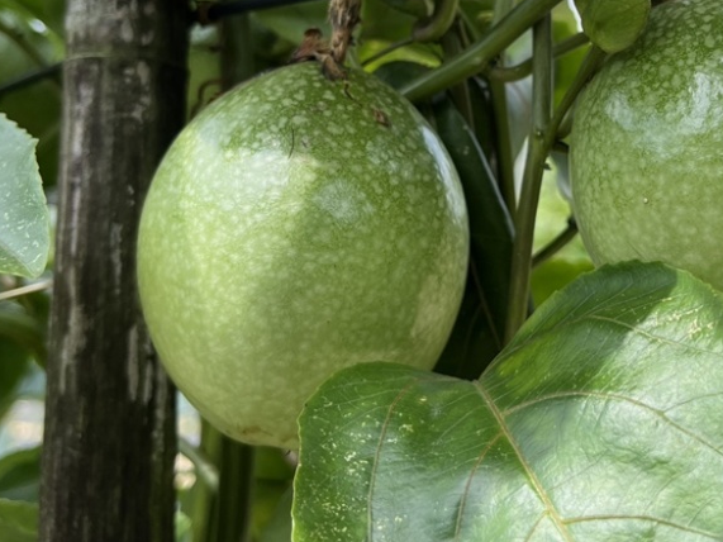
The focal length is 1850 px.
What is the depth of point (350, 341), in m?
0.34
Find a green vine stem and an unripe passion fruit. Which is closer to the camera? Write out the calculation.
Green vine stem: at (533, 150), depth ≈ 39.0 cm
Unripe passion fruit: at (298, 246), depth ≈ 34.2 cm
Depths: 34.2 < 39.0
Closer: unripe passion fruit
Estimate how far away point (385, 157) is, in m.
0.36
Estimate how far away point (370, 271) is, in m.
0.34
